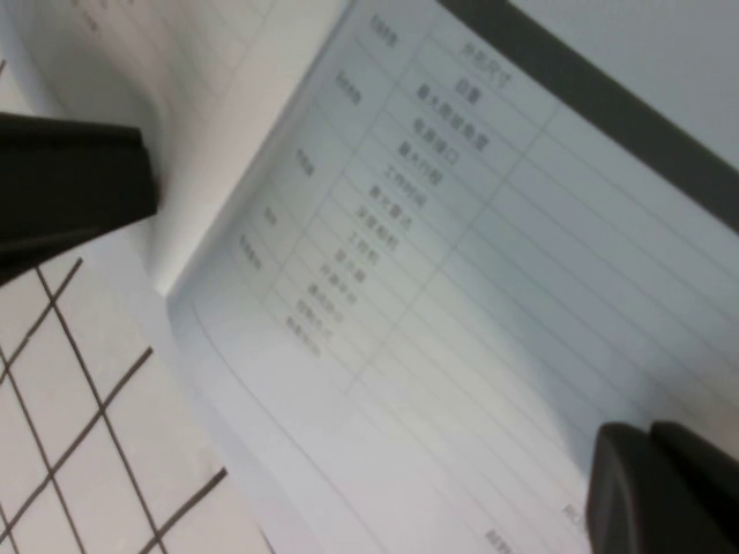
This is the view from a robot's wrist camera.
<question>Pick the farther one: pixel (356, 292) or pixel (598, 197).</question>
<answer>pixel (356, 292)</answer>
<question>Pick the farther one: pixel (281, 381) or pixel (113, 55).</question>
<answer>pixel (113, 55)</answer>
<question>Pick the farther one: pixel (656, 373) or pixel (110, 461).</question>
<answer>pixel (110, 461)</answer>
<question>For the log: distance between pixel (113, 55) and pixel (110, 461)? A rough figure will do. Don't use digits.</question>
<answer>thirteen centimetres</answer>
